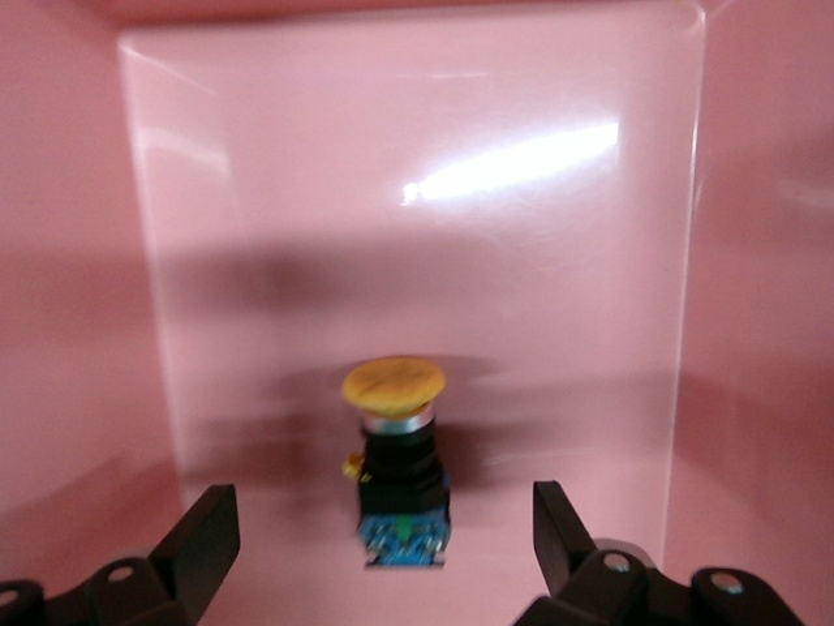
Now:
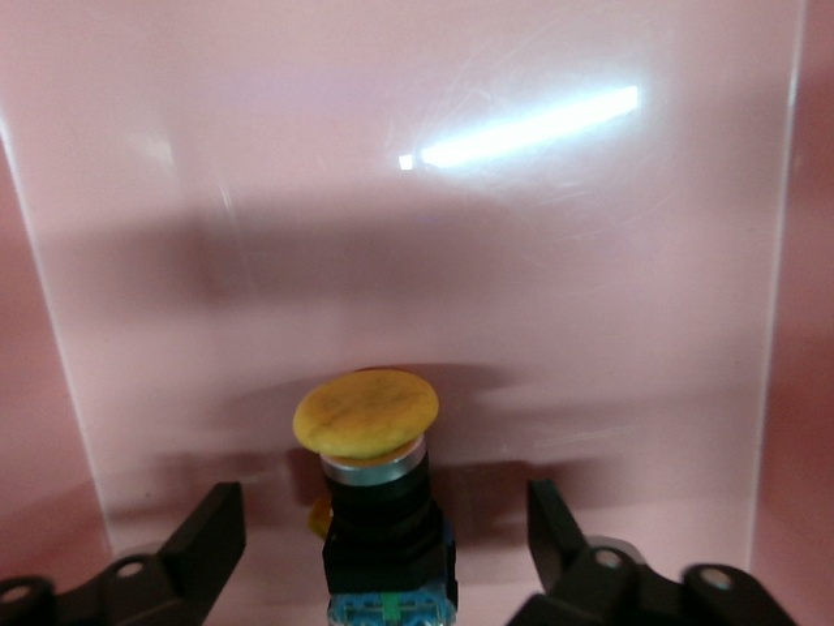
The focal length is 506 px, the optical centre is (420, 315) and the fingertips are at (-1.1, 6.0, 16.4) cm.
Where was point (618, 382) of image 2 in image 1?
[572, 371]
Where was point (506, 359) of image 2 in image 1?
[493, 353]
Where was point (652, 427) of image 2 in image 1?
[595, 402]
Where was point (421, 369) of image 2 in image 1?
[432, 358]
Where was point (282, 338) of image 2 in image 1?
[325, 333]
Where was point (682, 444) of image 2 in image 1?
[617, 416]
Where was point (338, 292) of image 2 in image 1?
[368, 300]
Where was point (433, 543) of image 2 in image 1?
[436, 481]
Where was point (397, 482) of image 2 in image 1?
[414, 433]
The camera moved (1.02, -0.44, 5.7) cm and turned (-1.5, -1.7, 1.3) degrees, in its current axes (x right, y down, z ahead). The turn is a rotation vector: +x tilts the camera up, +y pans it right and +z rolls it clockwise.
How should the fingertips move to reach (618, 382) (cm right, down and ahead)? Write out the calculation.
Same point in image 1: (572, 371)
Lens distortion: small
Without the rotation = (572, 371) rotated by (1.5, 1.7, -1.3) degrees = (589, 354)
Disparity in x = 589 - 618 = -29 px
Pixels from centre = 589 - 420 = 169 px
Depth = (focal length × move right - pixels from centre × move ahead) / disparity = (506 × 1.02 - 169 × 5.7) / (-29) = (516.12 - 963.3) / (-29) = -447.18 / (-29) = 15.4 cm
Right of the camera = (x - centre x) × depth / focal length = (618 - 420) × 15.4 / 506 = 6.0 cm
Down from the camera = (y - centre y) × depth / focal length = (382 - 315) × 15.4 / 506 = 2.0 cm
Offset = (right, down, depth) - fingertips = (6.0, 2.0, 15.4) - (-1.1, 6.0, 16.4) = (7.1, -4.0, -1.0) cm
Between the fingers? no
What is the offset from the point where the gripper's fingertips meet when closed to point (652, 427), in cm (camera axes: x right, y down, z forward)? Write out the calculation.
Same point in image 1: (595, 402)
Lens distortion: small
Without the rotation = (595, 402) rotated by (1.5, 1.7, -1.3) degrees = (613, 385)
Disparity in y = 385 - 427 = -42 px
Pixels from centre = 385 - 315 = 70 px
Depth = (focal length × move down - pixels from centre × move ahead) / disparity = (506 × (-0.44) - 70 × 5.7) / (-42) = (-222.64 - 399) / (-42) = -621.64 / (-42) = 14.8 cm
Right of the camera = (x - centre x) × depth / focal length = (652 - 420) × 14.8 / 506 = 6.8 cm
Down from the camera = (y - centre y) × depth / focal length = (427 - 315) × 14.8 / 506 = 3.3 cm
Offset = (right, down, depth) - fingertips = (6.8, 3.3, 14.8) - (-1.1, 6.0, 16.4) = (7.9, -2.7, -1.6) cm
Between the fingers? no
